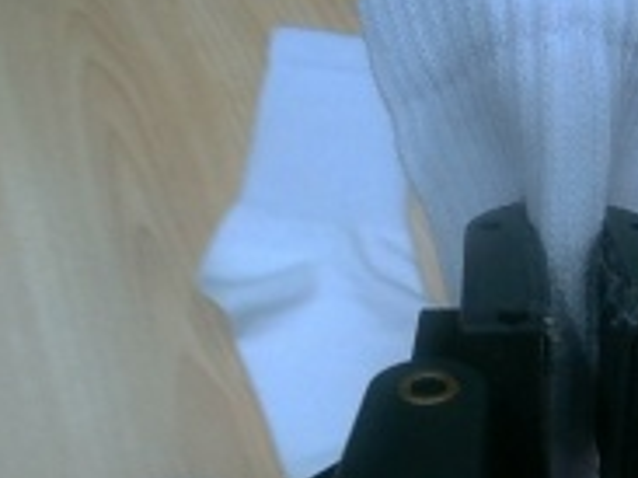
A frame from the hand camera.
the point at (291, 462) → the cuff located at (556, 81) length (inches): 8.6
camera range to the point at (291, 462) (inches): 11.5
the point at (479, 312) distance to camera (inches): 3.1
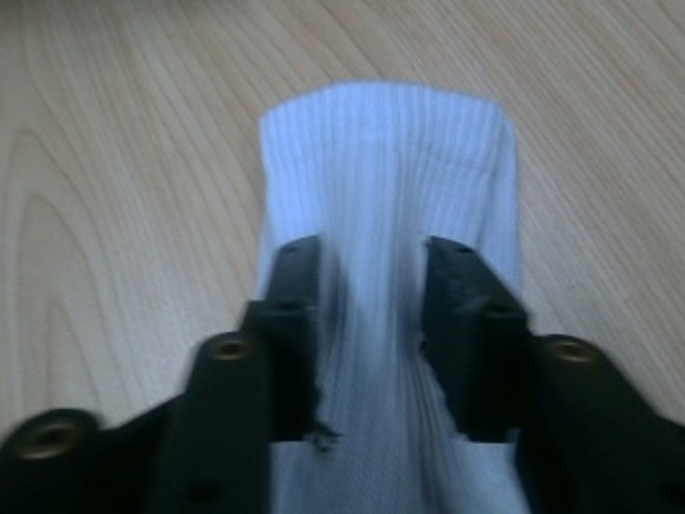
the desk located at (67, 193) → the white ribbed sock located at (390, 170) length (inches): 4.1
camera range to the white ribbed sock located at (390, 170) (inches): 4.5
the point at (114, 328) distance to camera (inches): 5.0
